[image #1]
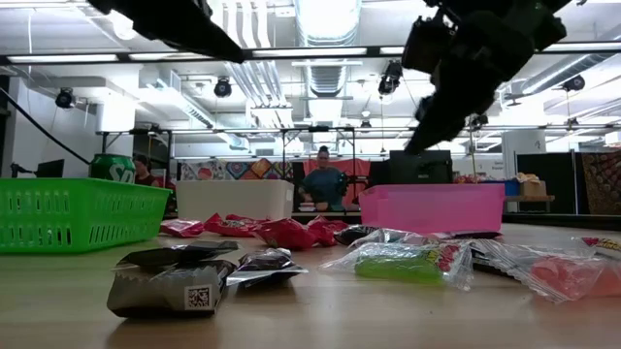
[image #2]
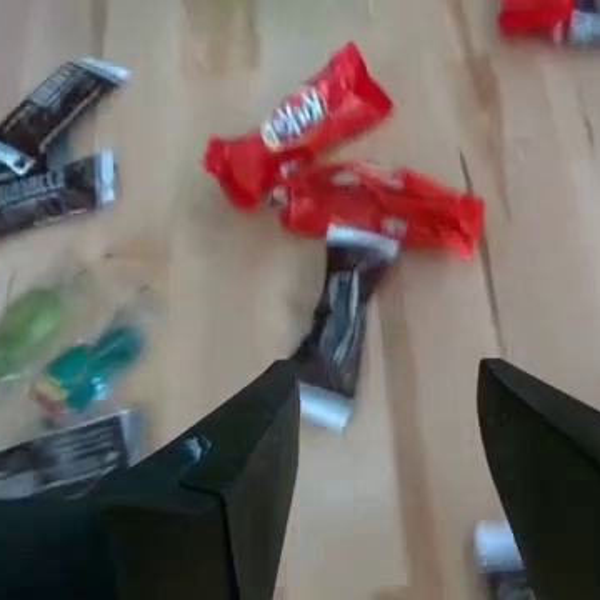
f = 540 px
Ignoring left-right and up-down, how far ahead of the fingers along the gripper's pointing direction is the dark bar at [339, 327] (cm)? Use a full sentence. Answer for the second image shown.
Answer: Projected onto the approach axis, the distance from the fingertips to the dark bar at [339, 327] comes to 9.1 centimeters.
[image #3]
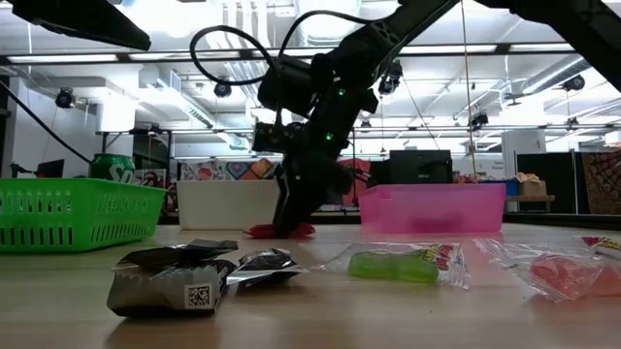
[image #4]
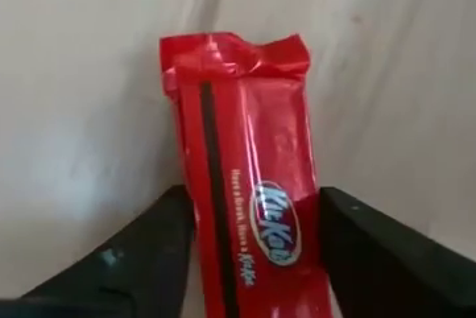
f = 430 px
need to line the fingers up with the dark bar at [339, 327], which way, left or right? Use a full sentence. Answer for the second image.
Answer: The lateral correction needed for the dark bar at [339, 327] is to the left.
